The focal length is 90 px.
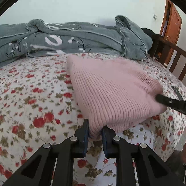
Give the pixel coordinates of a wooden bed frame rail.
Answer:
[184,70]

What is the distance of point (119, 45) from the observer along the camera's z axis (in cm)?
52.2

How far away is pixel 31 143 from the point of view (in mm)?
96

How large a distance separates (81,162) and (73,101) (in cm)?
11.8

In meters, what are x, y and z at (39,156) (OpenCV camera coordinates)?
(-0.043, 0.049, 0.046)

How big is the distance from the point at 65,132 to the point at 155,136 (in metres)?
0.197

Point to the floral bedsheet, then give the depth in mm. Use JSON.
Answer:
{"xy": [24, 103], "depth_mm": 151}

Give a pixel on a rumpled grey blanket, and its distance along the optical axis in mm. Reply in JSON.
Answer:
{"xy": [67, 38], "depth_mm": 400}

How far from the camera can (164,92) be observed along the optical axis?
10.65 inches

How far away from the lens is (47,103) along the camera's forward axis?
0.534 feet

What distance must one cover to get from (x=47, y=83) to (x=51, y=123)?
131 mm

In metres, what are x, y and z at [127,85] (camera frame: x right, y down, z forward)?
(0.064, -0.014, 0.156)

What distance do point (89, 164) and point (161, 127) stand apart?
19.7 centimetres

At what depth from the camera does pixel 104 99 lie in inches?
4.76

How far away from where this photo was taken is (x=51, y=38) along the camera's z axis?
360 mm

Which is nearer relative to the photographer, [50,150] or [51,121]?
[50,150]

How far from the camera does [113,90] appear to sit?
0.451 feet

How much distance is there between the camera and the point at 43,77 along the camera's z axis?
0.245 m

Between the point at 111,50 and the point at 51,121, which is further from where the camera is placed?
the point at 111,50

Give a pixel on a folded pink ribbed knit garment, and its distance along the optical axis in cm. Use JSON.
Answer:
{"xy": [114, 91], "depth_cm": 13.5}

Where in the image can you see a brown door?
[171, 24]

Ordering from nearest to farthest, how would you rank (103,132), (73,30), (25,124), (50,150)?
(50,150), (103,132), (25,124), (73,30)
